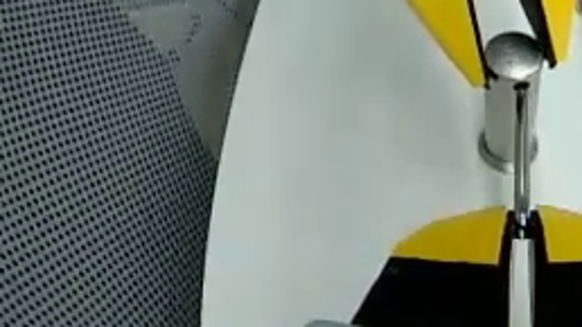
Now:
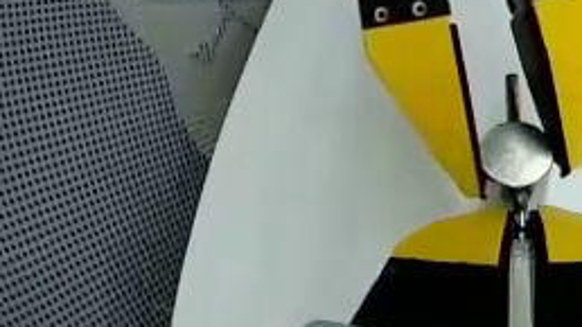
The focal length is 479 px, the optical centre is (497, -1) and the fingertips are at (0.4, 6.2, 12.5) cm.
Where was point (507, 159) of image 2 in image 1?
[507, 60]
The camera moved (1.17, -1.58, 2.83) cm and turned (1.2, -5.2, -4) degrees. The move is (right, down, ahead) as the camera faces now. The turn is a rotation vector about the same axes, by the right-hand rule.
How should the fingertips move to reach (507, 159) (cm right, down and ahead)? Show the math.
Match in image 1: (507, 60)
Lens distortion: too large to triangulate
Depth by eye ≈ 11.4 cm
Right of the camera = (x - centre x) · depth / focal length = (507 - 497) · 11.4 / 479 = 0.2 cm
Down from the camera = (y - centre y) · depth / focal length = (159 - (-1)) · 11.4 / 479 = 3.8 cm
Offset = (right, down, depth) - fingertips = (0.2, 3.8, 11.4) - (0.4, 6.2, 12.5) = (-0.2, -2.4, -1.1) cm
Would closing now pinch that exact spot? no
